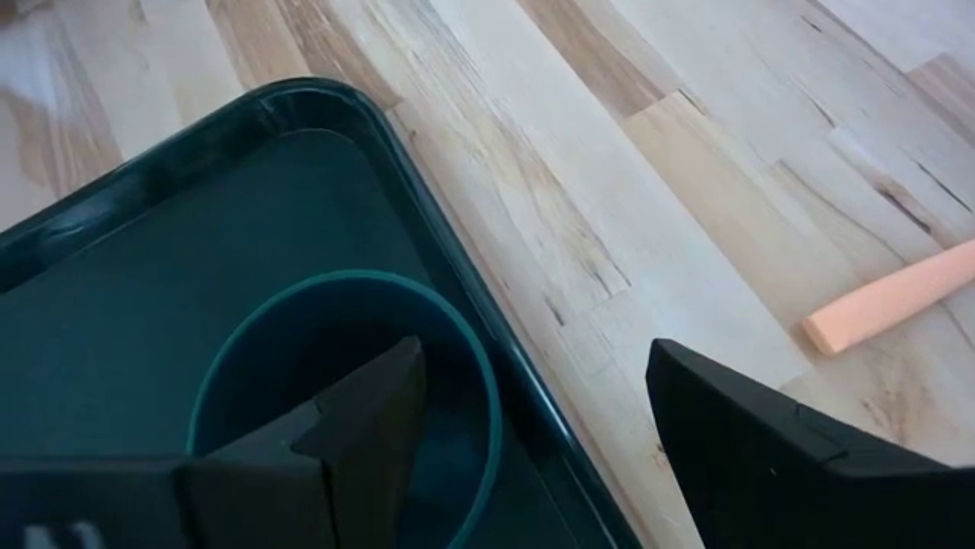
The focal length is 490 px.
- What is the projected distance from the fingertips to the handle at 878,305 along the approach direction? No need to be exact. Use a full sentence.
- Looking down the gripper's axis, the fingertips are behind the handle at 878,305 by 9 cm.
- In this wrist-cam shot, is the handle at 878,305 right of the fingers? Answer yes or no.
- yes
